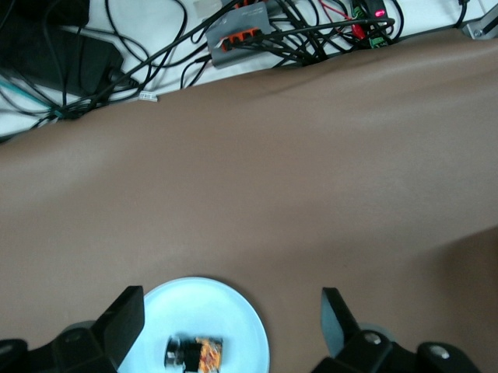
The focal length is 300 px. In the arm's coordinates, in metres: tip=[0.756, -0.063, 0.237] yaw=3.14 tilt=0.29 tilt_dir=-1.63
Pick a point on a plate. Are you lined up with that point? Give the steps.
Plate: pixel (233, 306)
Where the gripper would land: (241, 273)
Gap right in the picture ≈ -0.012 m
Gap up in the picture ≈ -0.040 m
Picture right, in the arm's axes = (cos(yaw), sin(yaw)) = (cos(3.14), sin(3.14)) = (-1.000, 0.002)
Picture up, in the arm's axes = (-sin(yaw), cos(yaw)) = (-0.002, -1.000)
Move = gap right * picture right + gap up * picture up = -0.012 * (-1.000, 0.002) + (-0.040) * (-0.002, -1.000) = (0.012, 0.040) m
New position = tip + move = (0.756, -0.063) + (0.012, 0.040) = (0.768, -0.023) m
Distance to move = sqrt(0.012^2 + 0.040^2) = 0.042 m
Lined up (within 0.02 m)? 0.042 >= 0.02, so no
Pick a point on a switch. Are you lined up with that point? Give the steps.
Switch: pixel (194, 354)
Where the gripper would land: (241, 273)
Gap right in the picture ≈ -0.057 m
Gap up in the picture ≈ -0.091 m
Picture right, in the arm's axes = (cos(yaw), sin(yaw)) = (cos(3.14), sin(3.14)) = (-1.000, 0.002)
Picture up, in the arm's axes = (-sin(yaw), cos(yaw)) = (-0.002, -1.000)
Move = gap right * picture right + gap up * picture up = -0.057 * (-1.000, 0.002) + (-0.091) * (-0.002, -1.000) = (0.057, 0.091) m
New position = tip + move = (0.756, -0.063) + (0.057, 0.091) = (0.813, 0.028) m
Distance to move = sqrt(0.057^2 + 0.091^2) = 0.107 m
Lined up (within 0.02 m)? 0.107 >= 0.02, so no
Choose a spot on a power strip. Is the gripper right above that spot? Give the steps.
Power strip: pixel (241, 28)
Where the gripper would land: (241, 273)
Gap right in the picture ≈ 0.004 m
Gap up in the picture ≈ 0.348 m
Picture right, in the arm's axes = (cos(yaw), sin(yaw)) = (cos(3.14), sin(3.14)) = (-1.000, 0.002)
Picture up, in the arm's axes = (-sin(yaw), cos(yaw)) = (-0.002, -1.000)
Move = gap right * picture right + gap up * picture up = 0.004 * (-1.000, 0.002) + 0.348 * (-0.002, -1.000) = (-0.005, -0.348) m
New position = tip + move = (0.756, -0.063) + (-0.005, -0.348) = (0.751, -0.411) m
Distance to move = sqrt((-0.005)^2 + (-0.348)^2) = 0.348 m
Lined up (within 0.02 m)? 0.348 >= 0.02, so no
